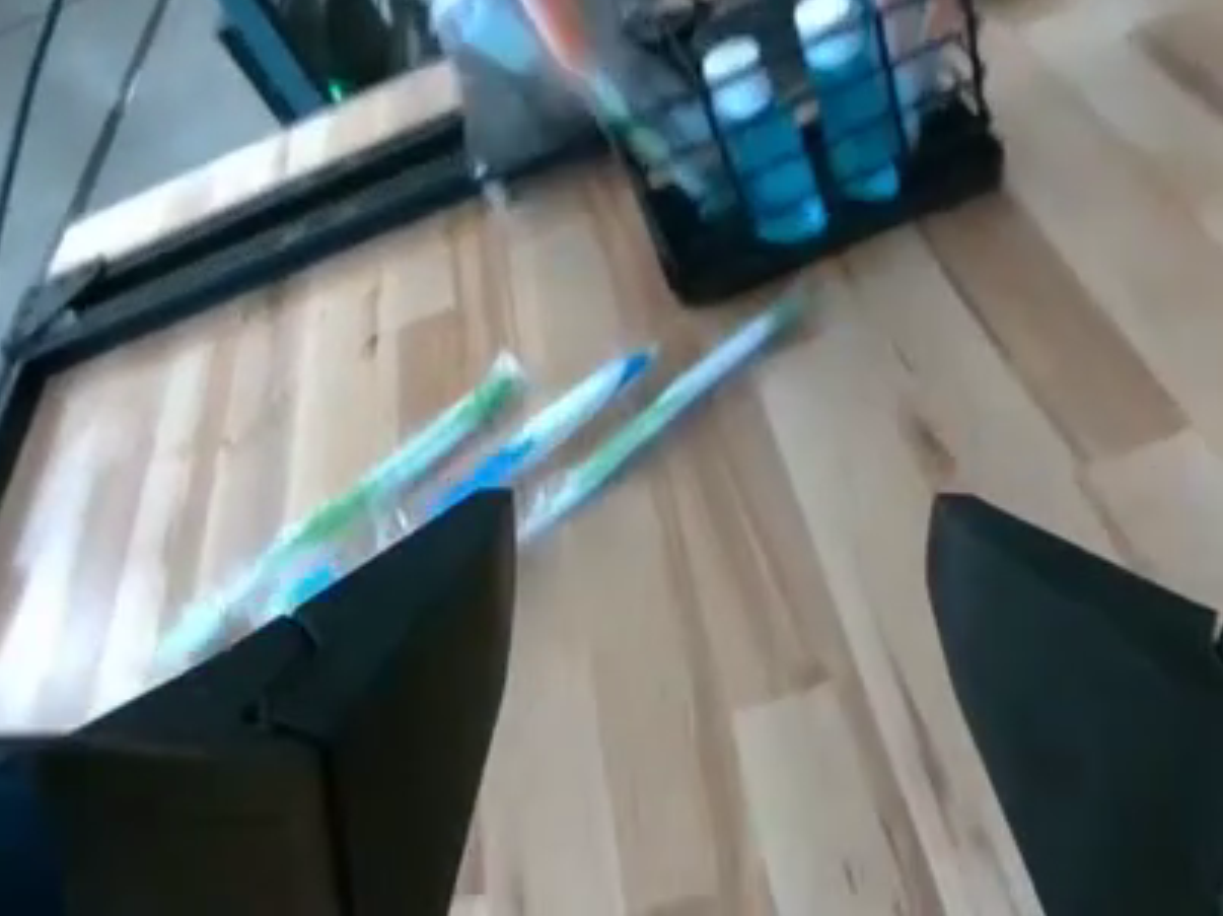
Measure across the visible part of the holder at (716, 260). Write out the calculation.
Actual size: about 15.8 cm
Edges: (634, 176), (974, 36)
Apparent size = sqrt((974 - 634)^2 + (176 - 36)^2) = 368 px
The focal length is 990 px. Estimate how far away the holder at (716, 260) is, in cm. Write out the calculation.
Distance = focal length * actual size / apparent size = 990 * 15.8 / 368 = 42.5 cm
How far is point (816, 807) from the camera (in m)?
0.287
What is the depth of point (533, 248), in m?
0.517
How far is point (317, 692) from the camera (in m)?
0.064
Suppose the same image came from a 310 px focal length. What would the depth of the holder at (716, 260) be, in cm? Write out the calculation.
Distance = focal length * actual size / apparent size = 310 * 15.8 / 368 = 13.3 cm
